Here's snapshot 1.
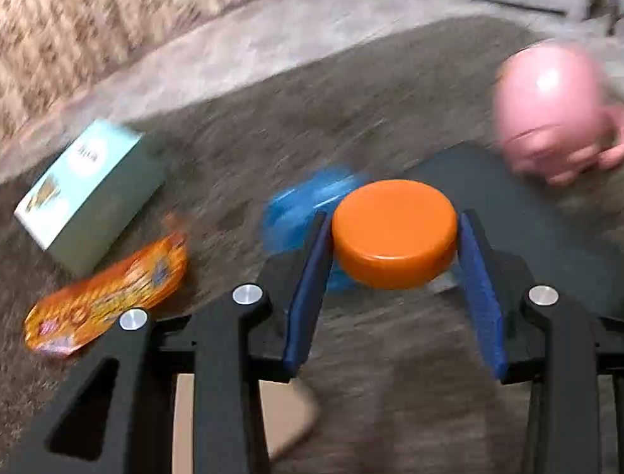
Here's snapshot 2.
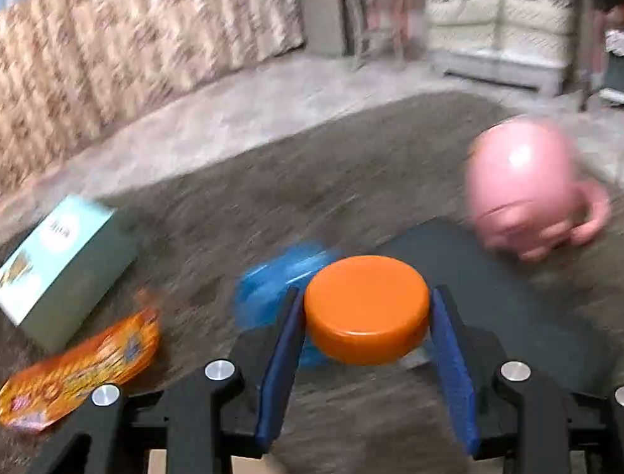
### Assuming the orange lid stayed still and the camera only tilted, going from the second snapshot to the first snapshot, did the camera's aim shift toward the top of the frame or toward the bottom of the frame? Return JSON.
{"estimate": "toward the bottom of the frame"}

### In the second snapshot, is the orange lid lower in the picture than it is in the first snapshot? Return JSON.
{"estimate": "yes"}

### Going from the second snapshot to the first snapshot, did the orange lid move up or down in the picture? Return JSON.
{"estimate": "up"}

